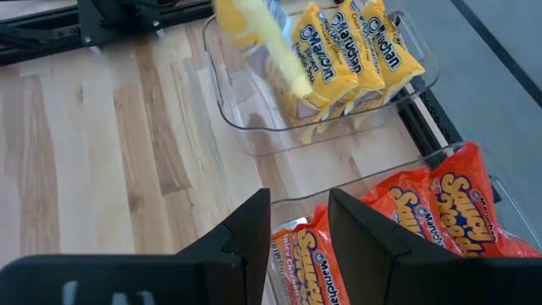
The straight-line distance between the gripper tips and the red-orange packet located at 461,183 is 25.5cm.
Along where the gripper points, the separation between its tips and the Lime Chili Shrimp packet located at 401,197 is 16.7cm.
To center on the Lime Chili Shrimp packet located at 401,197, the arm must translate right.
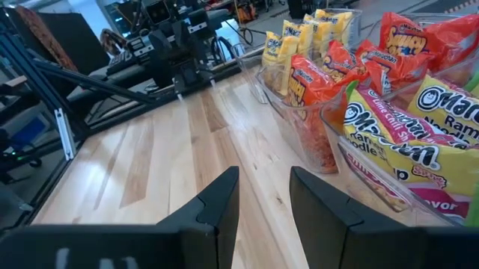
The straight-line distance between the gripper tips and the Lime Chili Shrimp packet located at 429,160 is 10.7cm.
